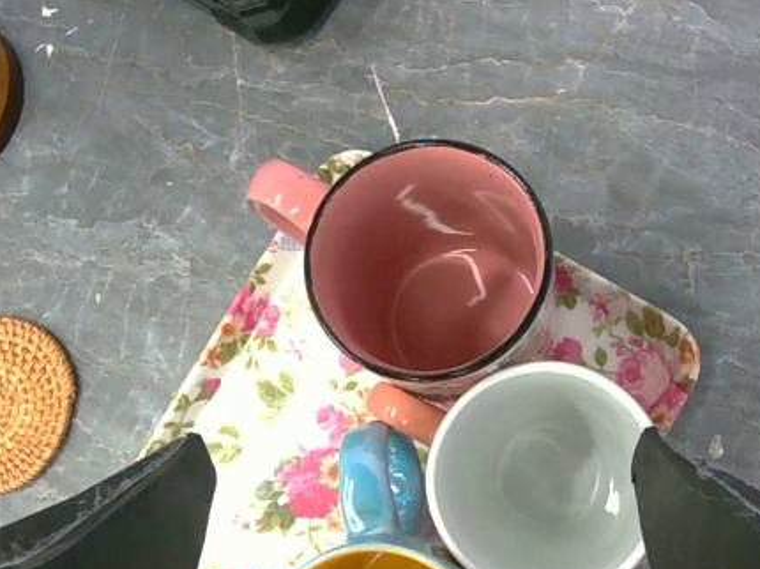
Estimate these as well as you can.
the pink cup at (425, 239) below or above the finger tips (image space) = above
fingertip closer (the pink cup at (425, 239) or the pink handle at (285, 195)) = pink handle
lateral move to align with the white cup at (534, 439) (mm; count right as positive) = +50
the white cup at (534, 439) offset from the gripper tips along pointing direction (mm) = 116
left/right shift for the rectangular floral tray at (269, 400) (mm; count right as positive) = -81
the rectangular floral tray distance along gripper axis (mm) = 153
